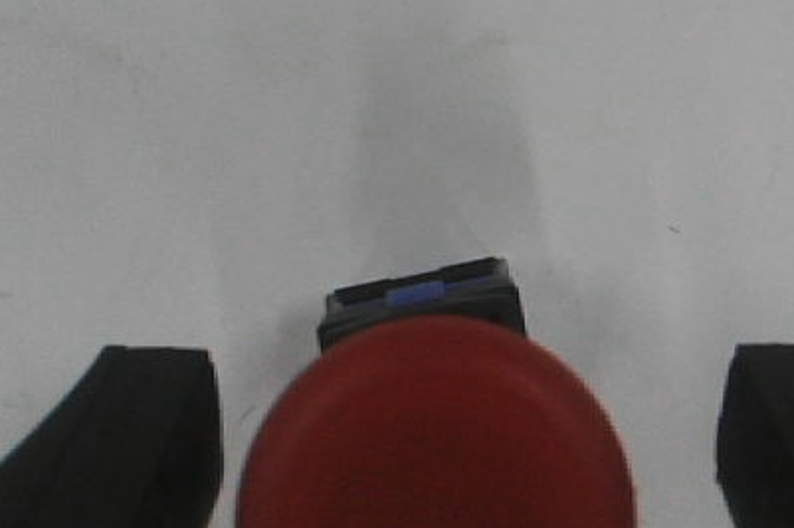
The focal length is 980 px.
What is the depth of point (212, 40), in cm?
16.9
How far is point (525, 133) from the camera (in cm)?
17.4
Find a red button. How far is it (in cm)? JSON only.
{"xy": [440, 503], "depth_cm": 9.6}
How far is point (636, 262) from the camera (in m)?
0.174
